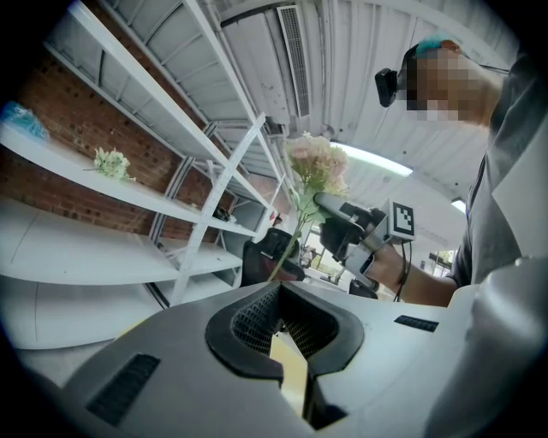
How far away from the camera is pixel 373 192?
259.1 centimetres

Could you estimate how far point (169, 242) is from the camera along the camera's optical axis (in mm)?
1074

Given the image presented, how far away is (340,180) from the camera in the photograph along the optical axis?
24.4cm

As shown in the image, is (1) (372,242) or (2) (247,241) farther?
(2) (247,241)

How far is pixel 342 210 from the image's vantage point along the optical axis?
206 mm

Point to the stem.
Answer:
[292, 240]

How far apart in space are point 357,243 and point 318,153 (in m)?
0.173

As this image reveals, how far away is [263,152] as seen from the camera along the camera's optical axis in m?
1.269

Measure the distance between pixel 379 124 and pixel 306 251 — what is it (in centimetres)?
455.1

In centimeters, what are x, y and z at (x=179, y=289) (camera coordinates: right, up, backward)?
(-70.8, -51.7, -74.3)

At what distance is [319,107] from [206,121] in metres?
1.407

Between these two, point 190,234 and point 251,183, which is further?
point 251,183

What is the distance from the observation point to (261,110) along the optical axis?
142.7 cm

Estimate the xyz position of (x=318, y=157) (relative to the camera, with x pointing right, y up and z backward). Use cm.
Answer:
(7.3, 10.8, -21.2)

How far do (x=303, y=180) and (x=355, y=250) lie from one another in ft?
0.513

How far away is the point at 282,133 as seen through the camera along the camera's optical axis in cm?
170.9

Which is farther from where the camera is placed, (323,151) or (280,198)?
(280,198)

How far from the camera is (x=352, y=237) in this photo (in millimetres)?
214
